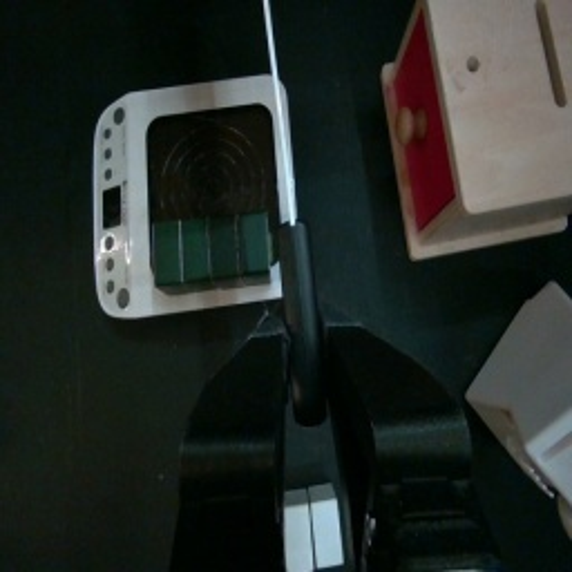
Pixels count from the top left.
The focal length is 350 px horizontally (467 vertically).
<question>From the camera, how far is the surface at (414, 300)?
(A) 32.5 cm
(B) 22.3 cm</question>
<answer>A</answer>
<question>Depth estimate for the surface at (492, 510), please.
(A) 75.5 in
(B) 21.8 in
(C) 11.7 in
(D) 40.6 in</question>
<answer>C</answer>
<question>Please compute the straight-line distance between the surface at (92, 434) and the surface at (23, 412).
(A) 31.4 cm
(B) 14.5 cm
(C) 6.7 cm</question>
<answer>C</answer>
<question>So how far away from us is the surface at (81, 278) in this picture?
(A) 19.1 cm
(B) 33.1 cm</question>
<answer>B</answer>
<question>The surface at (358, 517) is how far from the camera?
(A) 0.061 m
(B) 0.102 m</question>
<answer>B</answer>
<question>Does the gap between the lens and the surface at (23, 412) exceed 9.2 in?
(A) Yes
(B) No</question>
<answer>A</answer>
